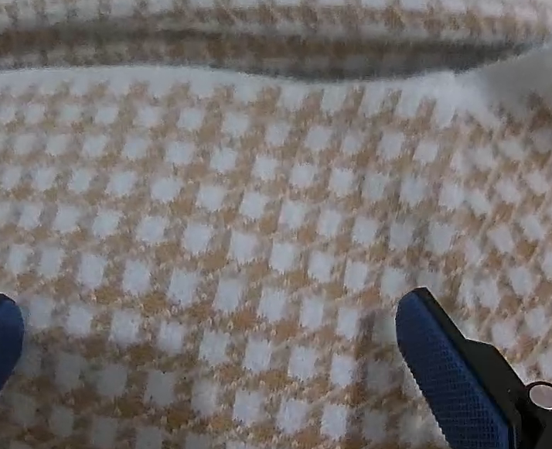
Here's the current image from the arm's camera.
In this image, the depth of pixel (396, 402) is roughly 4.3 in.
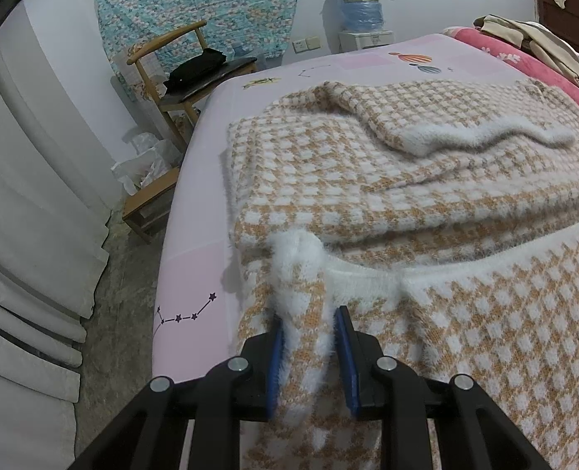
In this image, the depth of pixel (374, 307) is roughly 4.0 in.
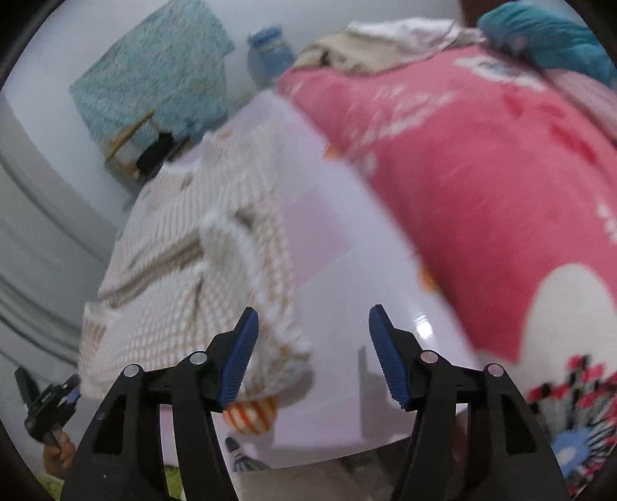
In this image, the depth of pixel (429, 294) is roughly 6.1 in.
